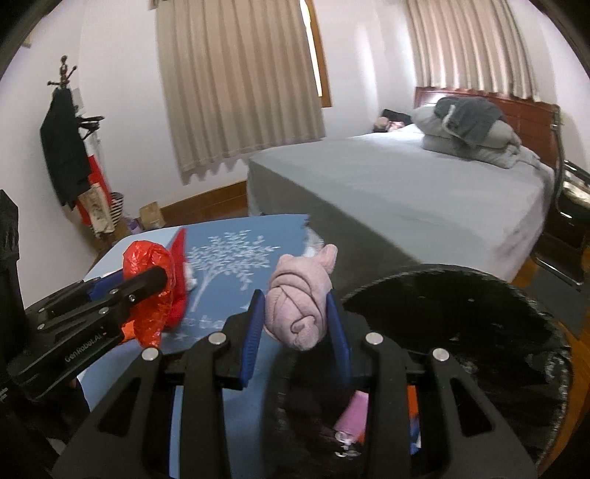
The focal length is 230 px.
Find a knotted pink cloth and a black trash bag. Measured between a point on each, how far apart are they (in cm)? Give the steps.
Knotted pink cloth: pixel (300, 299), depth ~ 10.7 cm
Black trash bag: pixel (460, 317), depth ~ 23.4 cm
Offset across the image ~ 23.1 cm
Depth offset = 23.4 - 10.7 = 12.7 cm
Distance = sqrt(offset across the image**2 + depth offset**2) = sqrt(23.1**2 + 12.7**2) = 26.4 cm
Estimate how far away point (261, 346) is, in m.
0.23
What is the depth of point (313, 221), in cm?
84.2
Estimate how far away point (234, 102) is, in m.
1.71
